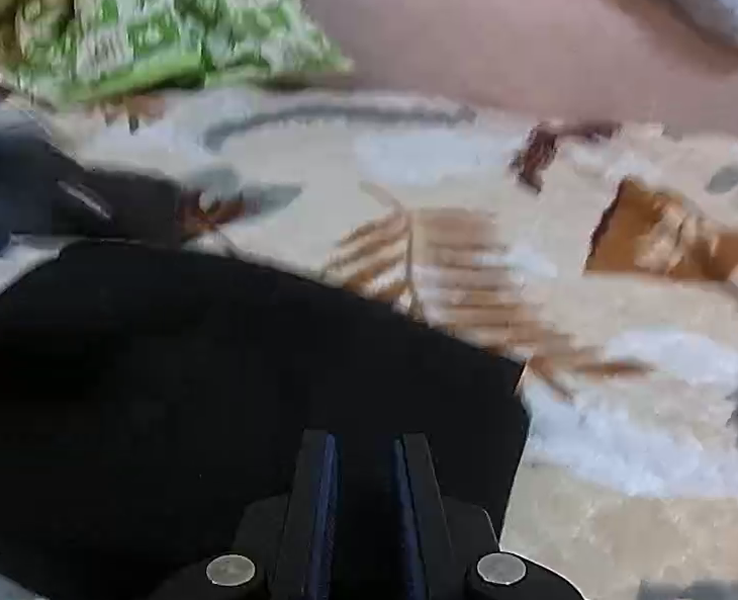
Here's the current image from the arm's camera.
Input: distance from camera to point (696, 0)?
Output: roughly 16.9 in
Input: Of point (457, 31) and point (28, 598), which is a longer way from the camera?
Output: point (457, 31)
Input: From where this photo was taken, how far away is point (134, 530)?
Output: roughly 5.0 in
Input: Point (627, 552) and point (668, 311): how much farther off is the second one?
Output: roughly 4.3 in
